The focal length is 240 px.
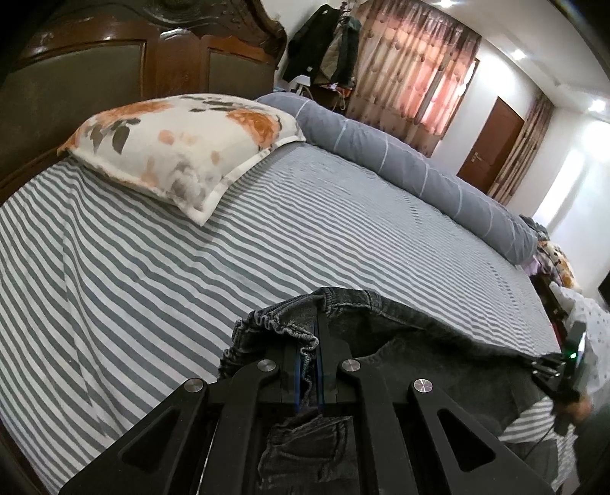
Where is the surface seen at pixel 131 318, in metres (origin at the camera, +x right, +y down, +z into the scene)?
(-0.171, 0.060, 0.177)

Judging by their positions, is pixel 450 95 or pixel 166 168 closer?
pixel 166 168

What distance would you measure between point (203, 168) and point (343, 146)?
2.130ft

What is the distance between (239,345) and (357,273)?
0.884 feet

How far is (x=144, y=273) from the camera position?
0.216 meters

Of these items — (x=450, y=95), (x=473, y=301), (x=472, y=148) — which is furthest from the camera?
(x=472, y=148)

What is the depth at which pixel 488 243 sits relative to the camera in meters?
0.848

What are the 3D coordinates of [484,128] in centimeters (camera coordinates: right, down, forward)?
(256.5, -185.6, 225.2)

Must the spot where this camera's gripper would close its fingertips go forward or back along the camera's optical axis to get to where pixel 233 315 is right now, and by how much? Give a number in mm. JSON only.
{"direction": "forward", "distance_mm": 99}

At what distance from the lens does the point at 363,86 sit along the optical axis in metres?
2.415

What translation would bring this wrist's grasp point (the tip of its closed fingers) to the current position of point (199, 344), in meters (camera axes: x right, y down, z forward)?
(-0.099, 0.047, 0.061)

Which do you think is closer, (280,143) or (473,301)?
(473,301)

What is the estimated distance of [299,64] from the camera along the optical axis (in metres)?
1.435

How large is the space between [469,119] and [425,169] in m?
2.817

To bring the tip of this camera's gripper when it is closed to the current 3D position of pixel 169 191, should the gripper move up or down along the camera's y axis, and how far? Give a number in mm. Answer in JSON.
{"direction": "up", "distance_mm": 120}

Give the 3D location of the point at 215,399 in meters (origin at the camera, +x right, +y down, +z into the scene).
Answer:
(-0.030, 0.047, 0.062)

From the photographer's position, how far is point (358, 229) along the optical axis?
17.63 inches

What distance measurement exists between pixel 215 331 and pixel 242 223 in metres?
0.177

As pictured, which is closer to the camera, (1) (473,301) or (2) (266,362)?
(2) (266,362)

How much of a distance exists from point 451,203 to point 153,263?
3.250 feet

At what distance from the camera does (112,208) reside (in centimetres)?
25.6

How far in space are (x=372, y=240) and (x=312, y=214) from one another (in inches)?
4.95

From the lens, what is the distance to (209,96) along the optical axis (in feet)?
1.756

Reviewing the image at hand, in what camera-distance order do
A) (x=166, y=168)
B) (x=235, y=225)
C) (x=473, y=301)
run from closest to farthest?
(x=166, y=168) < (x=235, y=225) < (x=473, y=301)

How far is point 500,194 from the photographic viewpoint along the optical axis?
2.561 metres

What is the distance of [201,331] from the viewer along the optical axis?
20.2 cm

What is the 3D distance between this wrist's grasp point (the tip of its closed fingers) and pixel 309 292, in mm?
158
